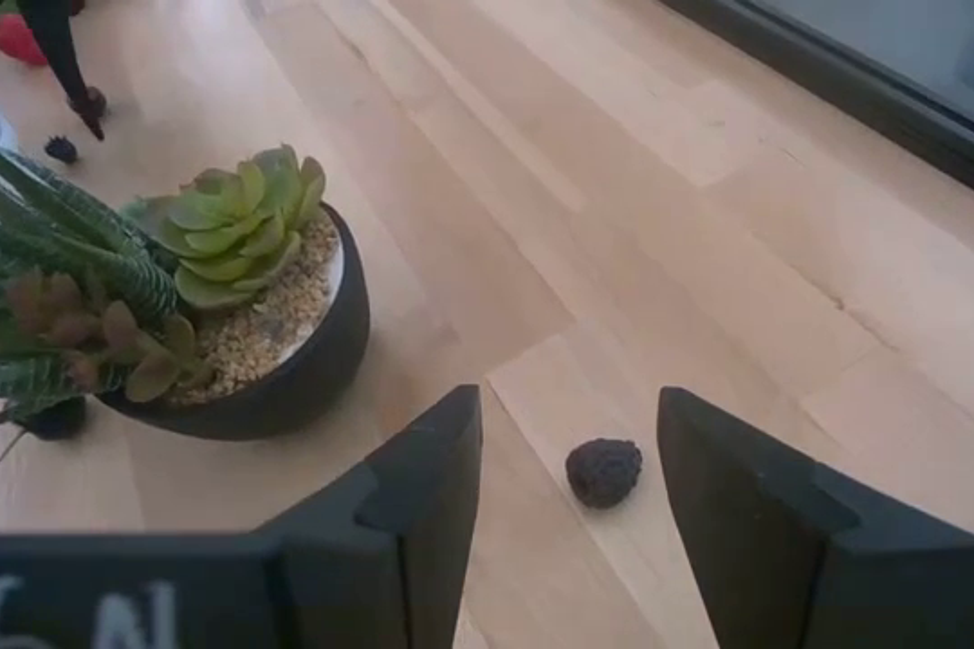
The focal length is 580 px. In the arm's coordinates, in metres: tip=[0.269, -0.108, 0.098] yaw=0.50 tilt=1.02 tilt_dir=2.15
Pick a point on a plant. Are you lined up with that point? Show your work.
Plant: at (235, 298)
Going straight down, the gripper lands at: (592, 578)
Gap right in the picture ~ -0.109 m
Gap up in the picture ~ 0.071 m
Picture right, in the arm's axes = (cos(yaw), sin(yaw)) = (cos(0.50), sin(0.50)) = (0.878, 0.479)
Picture up, in the arm's axes = (-sin(yaw), cos(yaw)) = (-0.479, 0.878)
Move = gap right * picture right + gap up * picture up = -0.109 * (0.878, 0.479) + 0.071 * (-0.479, 0.878) = (-0.130, 0.010) m
Target = tip + move = (0.269, -0.108) + (-0.130, 0.010) = (0.139, -0.098) m
Length of the move = sqrt((-0.130)**2 + 0.010**2) = 0.130 m
Lined up (within 0.02 m)? 0.130 >= 0.02, so no
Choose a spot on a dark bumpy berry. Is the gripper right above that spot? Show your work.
Dark bumpy berry: at (603, 471)
Going straight down, the gripper lands at: (592, 578)
Gap right in the picture ~ 0.006 m
Gap up in the picture ~ 0.032 m
Picture right, in the arm's axes = (cos(yaw), sin(yaw)) = (cos(0.50), sin(0.50)) = (0.878, 0.479)
Picture up, in the arm's axes = (-sin(yaw), cos(yaw)) = (-0.479, 0.878)
Move = gap right * picture right + gap up * picture up = 0.006 * (0.878, 0.479) + 0.032 * (-0.479, 0.878) = (-0.010, 0.031) m
Target = tip + move = (0.269, -0.108) + (-0.010, 0.031) = (0.259, -0.077) m
Length of the move = sqrt((-0.010)**2 + 0.031**2) = 0.033 m
Lined up (within 0.02 m)? 0.033 >= 0.02, so no
